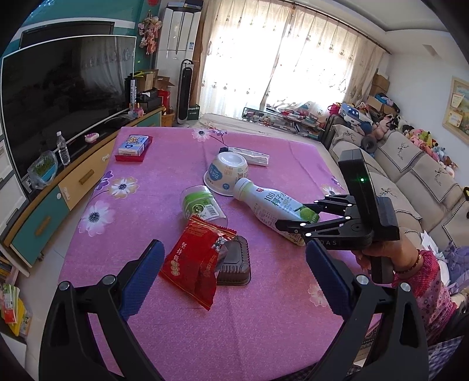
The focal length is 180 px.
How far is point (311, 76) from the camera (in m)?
2.175
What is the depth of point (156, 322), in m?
0.150
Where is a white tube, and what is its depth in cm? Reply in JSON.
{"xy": [252, 155], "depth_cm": 42.6}
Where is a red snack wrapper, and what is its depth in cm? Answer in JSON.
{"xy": [196, 261], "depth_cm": 16.6}
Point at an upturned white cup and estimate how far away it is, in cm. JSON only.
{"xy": [227, 173], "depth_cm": 31.6}
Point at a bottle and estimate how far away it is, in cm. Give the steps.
Position in the image: (264, 202)
Edge pixels: (263, 223), (283, 193)
Span in the image = sqrt((283 - 263)^2 + (223 - 193)^2) = 36 px
Real span ≈ 5.7 cm
Distance = focal length * real span / span in the image = 180 * 5.7 / 36 = 28.5 cm
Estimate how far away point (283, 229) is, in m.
0.257
